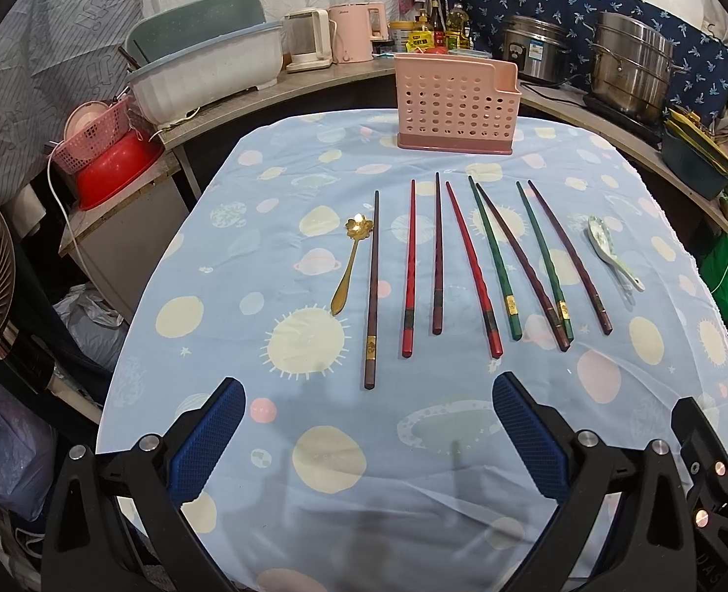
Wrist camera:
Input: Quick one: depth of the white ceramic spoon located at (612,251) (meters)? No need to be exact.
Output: That's 0.25 m.
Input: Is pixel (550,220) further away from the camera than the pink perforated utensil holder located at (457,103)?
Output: No
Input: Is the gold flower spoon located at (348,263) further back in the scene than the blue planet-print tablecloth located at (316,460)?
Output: Yes
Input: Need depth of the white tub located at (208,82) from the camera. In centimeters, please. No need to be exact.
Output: I'd estimate 50 cm.
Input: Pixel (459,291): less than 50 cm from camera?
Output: Yes
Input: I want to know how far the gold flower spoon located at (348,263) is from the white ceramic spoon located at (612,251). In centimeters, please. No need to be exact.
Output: Approximately 30 cm.
